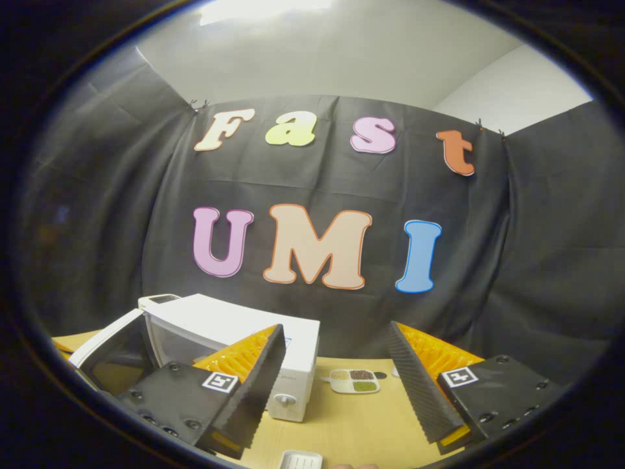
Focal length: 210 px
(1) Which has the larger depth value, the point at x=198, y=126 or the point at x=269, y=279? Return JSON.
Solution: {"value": "point at x=198, y=126"}
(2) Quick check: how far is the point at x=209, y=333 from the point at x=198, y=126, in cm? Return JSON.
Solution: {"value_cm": 118.9}
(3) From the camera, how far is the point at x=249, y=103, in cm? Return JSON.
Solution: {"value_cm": 91.6}
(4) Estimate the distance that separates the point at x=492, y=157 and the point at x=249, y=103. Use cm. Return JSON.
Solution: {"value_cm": 133.6}
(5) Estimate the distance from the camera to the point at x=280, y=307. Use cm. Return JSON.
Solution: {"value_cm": 72.5}
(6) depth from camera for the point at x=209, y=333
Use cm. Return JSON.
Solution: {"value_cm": 35.6}
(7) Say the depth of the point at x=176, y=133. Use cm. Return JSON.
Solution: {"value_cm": 88.1}
